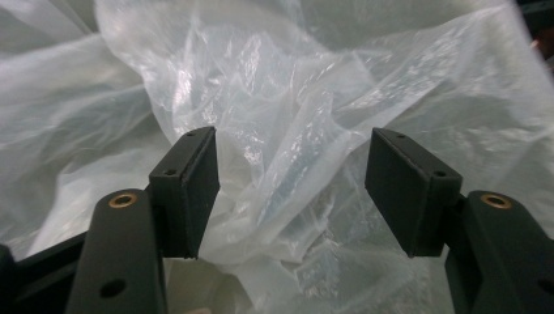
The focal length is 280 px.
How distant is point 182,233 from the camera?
78 mm

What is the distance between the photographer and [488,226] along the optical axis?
64 mm

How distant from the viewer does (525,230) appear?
63 millimetres

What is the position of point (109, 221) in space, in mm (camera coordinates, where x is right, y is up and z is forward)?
(-39, -15, 65)

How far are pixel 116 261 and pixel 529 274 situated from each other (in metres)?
0.078

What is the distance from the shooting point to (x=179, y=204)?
2.97 inches

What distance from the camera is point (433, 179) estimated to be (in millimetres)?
76

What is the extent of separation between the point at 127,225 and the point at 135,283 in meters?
0.017

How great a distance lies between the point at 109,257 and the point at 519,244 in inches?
3.32

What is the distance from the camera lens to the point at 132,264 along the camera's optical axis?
0.178 feet

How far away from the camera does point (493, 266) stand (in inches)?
2.23

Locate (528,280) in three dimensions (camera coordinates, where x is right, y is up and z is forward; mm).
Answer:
(46, -23, 52)

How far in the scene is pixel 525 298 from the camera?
0.048 metres

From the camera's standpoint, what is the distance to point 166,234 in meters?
0.078

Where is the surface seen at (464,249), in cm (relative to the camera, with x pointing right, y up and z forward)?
(4.7, -2.3, 7.1)
